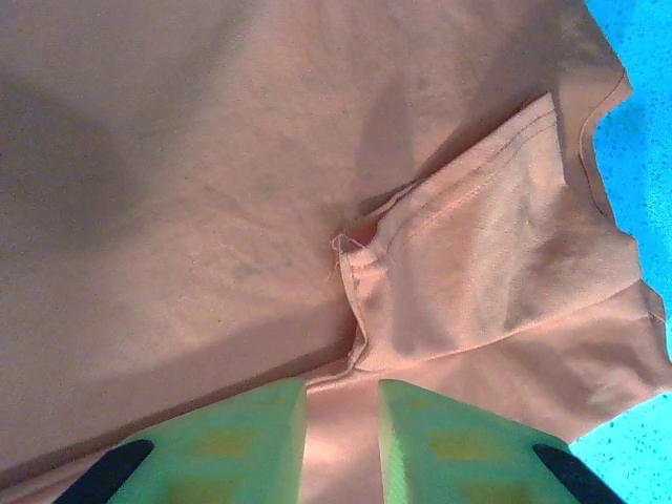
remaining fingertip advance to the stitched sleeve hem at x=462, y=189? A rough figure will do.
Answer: Approx. 0.13 metres.
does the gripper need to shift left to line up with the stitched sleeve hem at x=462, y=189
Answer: No.
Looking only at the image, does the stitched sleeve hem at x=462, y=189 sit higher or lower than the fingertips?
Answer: Higher.
